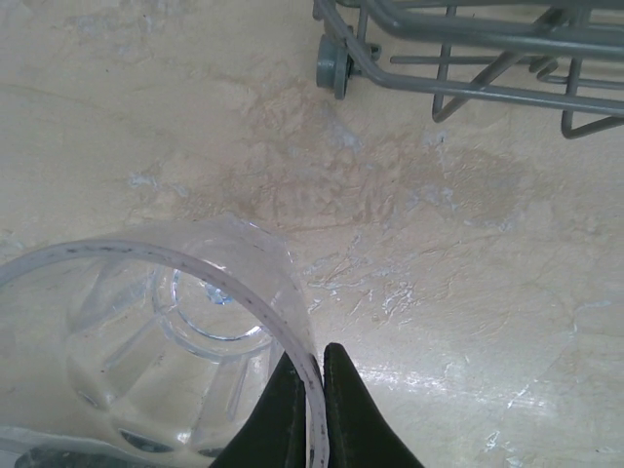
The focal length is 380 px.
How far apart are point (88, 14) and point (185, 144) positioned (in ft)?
0.332

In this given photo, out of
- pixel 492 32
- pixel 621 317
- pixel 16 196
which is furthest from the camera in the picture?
pixel 16 196

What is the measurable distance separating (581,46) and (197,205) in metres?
0.198

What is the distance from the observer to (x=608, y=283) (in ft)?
0.698

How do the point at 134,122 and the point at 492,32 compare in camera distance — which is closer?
the point at 492,32

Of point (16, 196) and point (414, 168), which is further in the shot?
point (16, 196)

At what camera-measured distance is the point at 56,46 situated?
23.3 centimetres

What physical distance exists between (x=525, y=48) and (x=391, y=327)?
0.566 ft

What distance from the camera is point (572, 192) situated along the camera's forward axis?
0.212 m

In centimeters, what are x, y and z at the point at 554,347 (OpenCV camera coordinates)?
(14.2, 6.7, 21.7)

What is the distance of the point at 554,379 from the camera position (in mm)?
218

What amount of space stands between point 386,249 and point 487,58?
0.393 ft

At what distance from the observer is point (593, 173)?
211 millimetres

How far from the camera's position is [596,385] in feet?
0.709

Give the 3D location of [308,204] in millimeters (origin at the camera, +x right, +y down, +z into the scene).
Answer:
(0, -16, 225)

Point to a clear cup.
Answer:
(146, 322)

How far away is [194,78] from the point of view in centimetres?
22.7

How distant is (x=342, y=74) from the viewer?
0.632 feet
